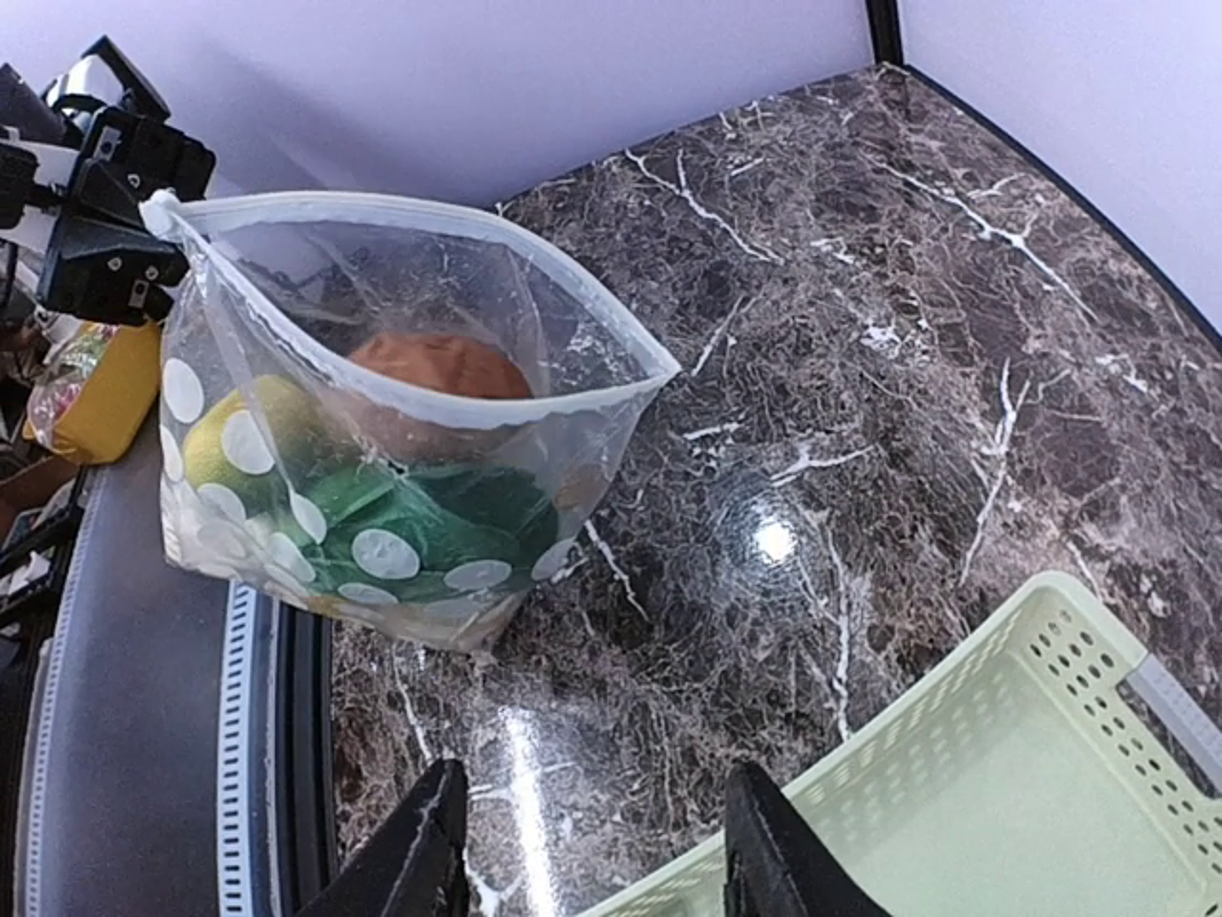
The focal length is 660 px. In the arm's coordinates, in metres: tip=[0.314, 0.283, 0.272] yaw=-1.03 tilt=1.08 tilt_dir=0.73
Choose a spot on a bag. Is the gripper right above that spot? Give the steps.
Bag: pixel (340, 390)
Going straight down, the gripper lands at: (762, 830)
Error right in the picture ≈ -0.093 m
Error up in the picture ≈ 0.122 m
Picture right, in the arm's axes = (cos(yaw), sin(yaw)) = (cos(-1.03), sin(-1.03)) = (0.515, -0.857)
Picture up, in the arm's axes = (-sin(yaw), cos(yaw)) = (0.857, 0.515)
Move = error right × picture right + error up × picture up = -0.093 × (0.515, -0.857) + 0.122 × (0.857, 0.515) = (0.057, 0.143) m
New position = tip + move = (0.314, 0.283) + (0.057, 0.143) = (0.371, 0.426) m
Length of the move = √(0.057² + 0.143²) = 0.154 m
Lined up (within 0.02 m)? 0.154 ≥ 0.02, so no
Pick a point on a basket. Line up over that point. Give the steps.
Basket: pixel (1007, 791)
Going straight down, the gripper lands at: (762, 830)
Error right in the picture ≈ 0.129 m
Error up in the picture ≈ -0.002 m
Picture right, in the arm's axes = (cos(yaw), sin(yaw)) = (cos(-1.03), sin(-1.03)) = (0.515, -0.857)
Picture up, in the arm's axes = (-sin(yaw), cos(yaw)) = (0.857, 0.515)
Move = error right × picture right + error up × picture up = 0.129 × (0.515, -0.857) + (-0.002) × (0.857, 0.515) = (0.065, -0.112) m
New position = tip + move = (0.314, 0.283) + (0.065, -0.112) = (0.379, 0.171) m
Length of the move = √(0.065² + (-0.112)²) = 0.129 m
Lined up before the move (within 0.02 m)? 0.129 ≥ 0.02, so no
